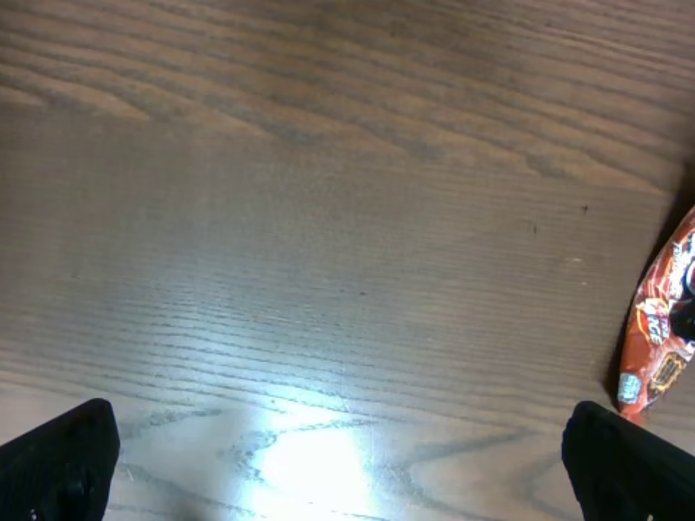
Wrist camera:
Say the depth of the surface at (446,171). Tell me briefly.
About 308 mm.

For this image, is the surface at (351,245) less than 400 mm away from the camera? Answer yes or no.
yes

How far from the camera would you say the surface at (343,332) is? Tell me briefly.
The surface at (343,332) sits about 315 mm away.

Estimate the camera's range to the surface at (662,51). Tell me briefly.
I'd estimate 314 mm.

Let me know the depth of the surface at (443,175). Tell me briefly.
I'd say 308 mm.

i need the depth for the surface at (358,290)
Tell me briefly.
312 mm or so.

distance camera the surface at (468,381)
Tell me briefly.
Depth: 331 mm.

